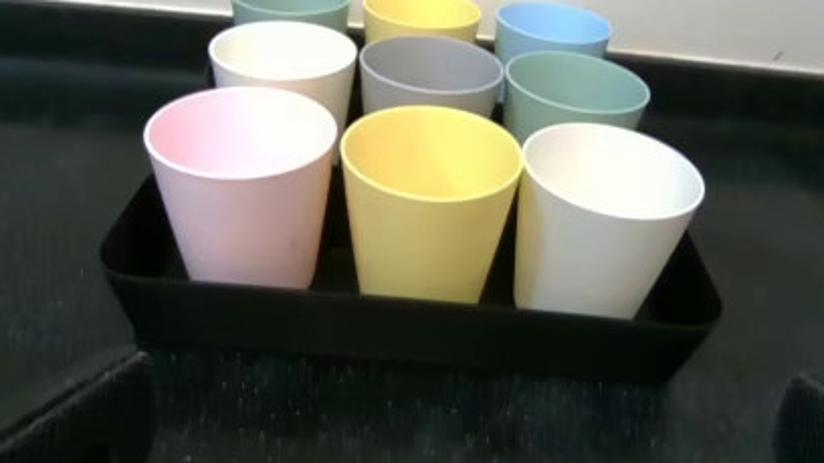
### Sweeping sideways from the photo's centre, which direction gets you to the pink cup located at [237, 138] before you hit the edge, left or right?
left

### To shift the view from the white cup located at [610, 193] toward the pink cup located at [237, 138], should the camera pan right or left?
left

